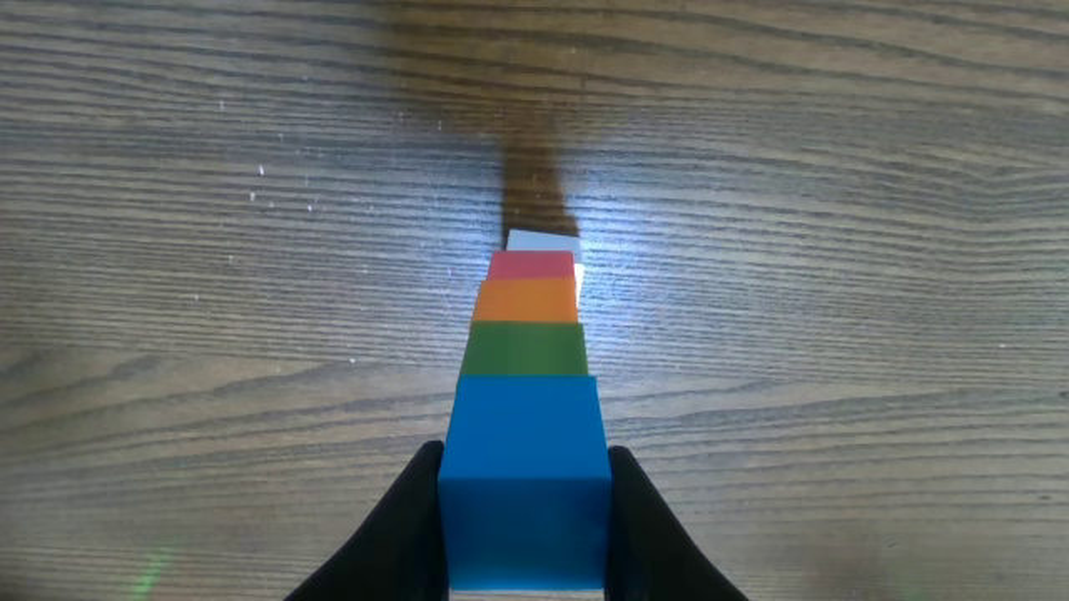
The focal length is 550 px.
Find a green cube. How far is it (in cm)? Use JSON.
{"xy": [513, 349], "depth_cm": 11.1}
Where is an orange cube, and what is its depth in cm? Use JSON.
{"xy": [537, 299], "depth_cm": 13.1}
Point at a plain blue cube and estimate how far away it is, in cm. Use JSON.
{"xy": [525, 481], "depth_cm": 7.9}
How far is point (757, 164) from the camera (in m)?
0.18
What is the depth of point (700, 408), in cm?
23.2
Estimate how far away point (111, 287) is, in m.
0.21
